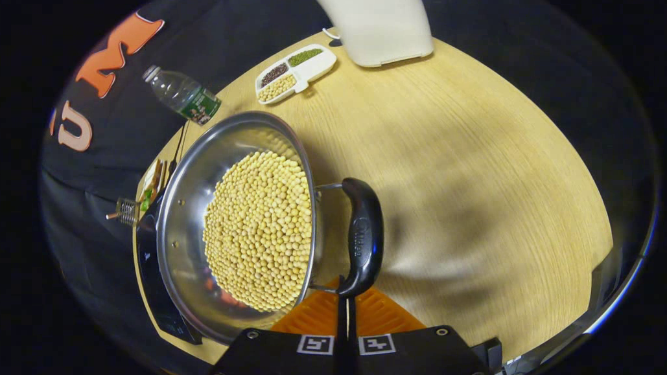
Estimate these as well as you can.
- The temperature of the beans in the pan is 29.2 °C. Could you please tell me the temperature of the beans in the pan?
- The beans in the pan are at 29.2 °C.
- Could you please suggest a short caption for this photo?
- Gripper at a pan of yellow beans
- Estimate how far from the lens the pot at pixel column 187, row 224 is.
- 25.3 cm
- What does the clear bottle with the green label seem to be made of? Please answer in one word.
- Plastic
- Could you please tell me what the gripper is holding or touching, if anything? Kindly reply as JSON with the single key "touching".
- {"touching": "black pan handle"}
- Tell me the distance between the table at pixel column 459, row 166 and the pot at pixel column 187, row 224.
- 34.5 cm
